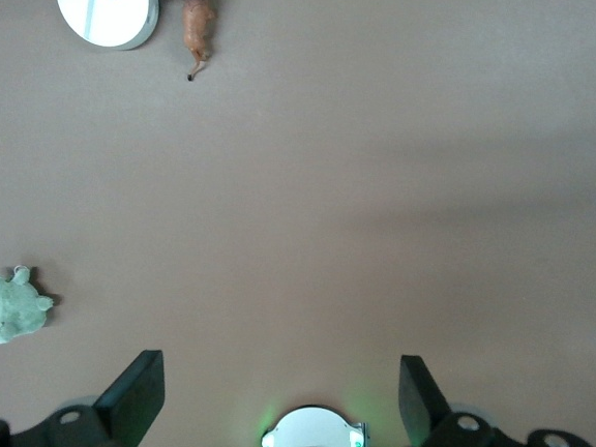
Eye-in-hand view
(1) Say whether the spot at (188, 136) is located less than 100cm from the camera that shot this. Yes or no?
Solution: Yes
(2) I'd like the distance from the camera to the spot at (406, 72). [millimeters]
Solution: 560mm.
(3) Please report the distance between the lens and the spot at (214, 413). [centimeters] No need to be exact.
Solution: It's about 73cm away.
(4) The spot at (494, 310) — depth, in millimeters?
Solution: 660mm.
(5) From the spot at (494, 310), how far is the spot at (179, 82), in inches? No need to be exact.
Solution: roughly 24in
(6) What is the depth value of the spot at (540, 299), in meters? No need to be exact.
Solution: About 0.65m from the camera.
